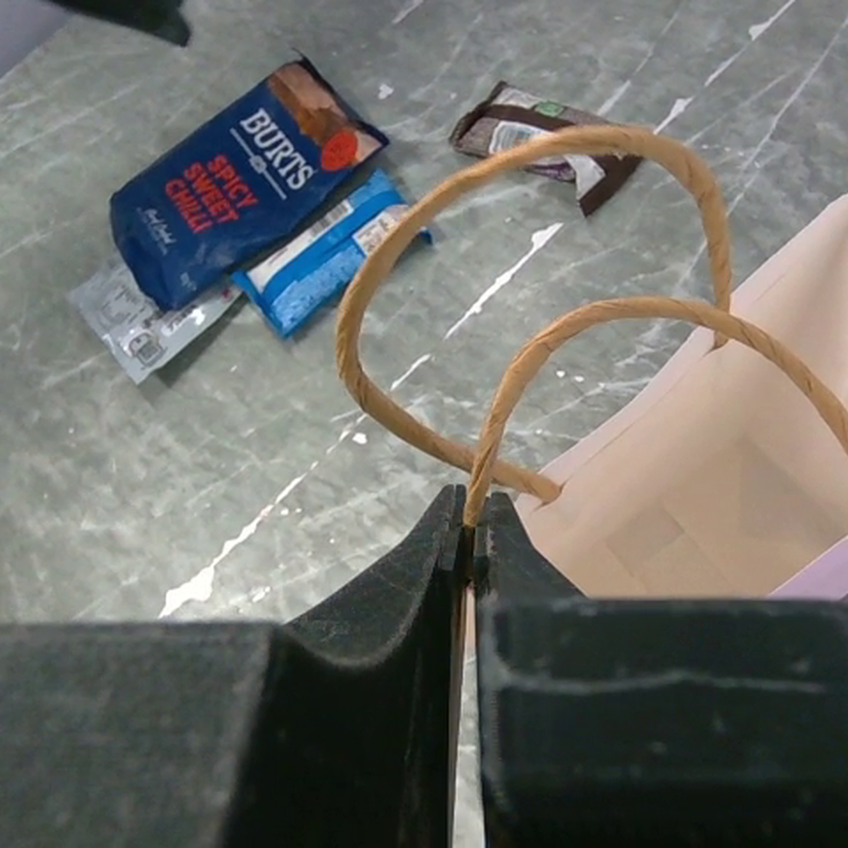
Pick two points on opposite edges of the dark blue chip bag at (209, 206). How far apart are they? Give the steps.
Real size ≈ 18.3 cm
Endpoints: (129, 267), (347, 104)
Size in the image = sqrt((347 - 129)^2 + (267 - 104)^2) = 272 px
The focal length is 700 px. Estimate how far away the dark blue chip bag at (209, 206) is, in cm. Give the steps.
Depth = focal length * real size / size in the image = 700 * 18.3 / 272 = 47.1 cm
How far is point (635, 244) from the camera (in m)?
0.406
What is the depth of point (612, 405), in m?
0.376
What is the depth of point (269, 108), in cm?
48.7
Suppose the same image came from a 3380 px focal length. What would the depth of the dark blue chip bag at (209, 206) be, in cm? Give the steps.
Depth = focal length * real size / size in the image = 3380 * 18.3 / 272 = 227.4 cm
